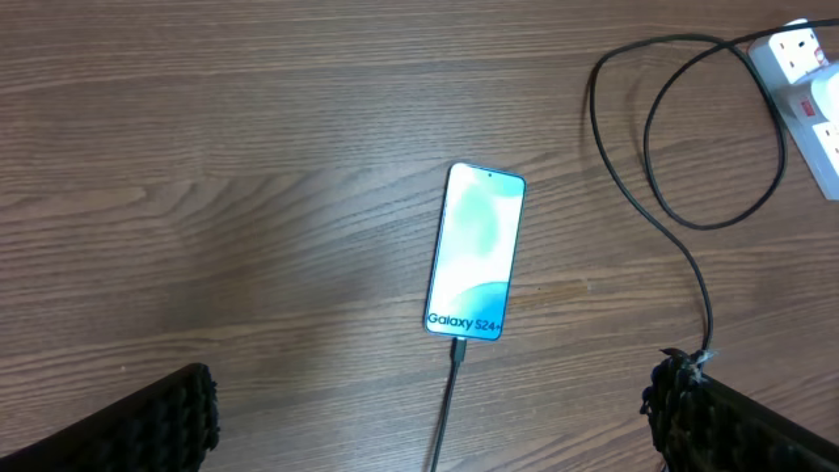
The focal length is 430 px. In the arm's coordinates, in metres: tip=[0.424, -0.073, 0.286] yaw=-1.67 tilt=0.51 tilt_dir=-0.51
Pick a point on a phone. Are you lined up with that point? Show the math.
Phone: pixel (485, 190)
Where the gripper would land: (347, 278)
Error right in the picture ≈ 0.126 m
Error up in the picture ≈ 0.081 m
Picture right, in the arm's axes = (cos(yaw), sin(yaw)) = (cos(-1.67), sin(-1.67)) = (-0.099, -0.995)
Picture up, in the arm's axes = (-sin(yaw), cos(yaw)) = (0.995, -0.099)
Move = error right × picture right + error up × picture up = 0.126 × (-0.099, -0.995) + 0.081 × (0.995, -0.099) = (0.068, -0.133) m
Target = tip + move = (0.424, -0.073) + (0.068, -0.133) = (0.492, -0.206) m
Length of the move = √(0.068² + (-0.133)²) = 0.149 m
Lined up (within 0.02 m)? 0.149 ≥ 0.02, so no
